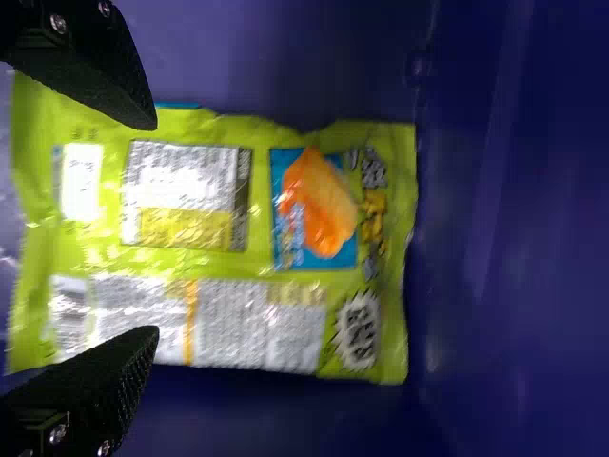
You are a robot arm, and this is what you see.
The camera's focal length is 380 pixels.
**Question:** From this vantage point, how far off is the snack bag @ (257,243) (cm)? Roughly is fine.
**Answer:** 21

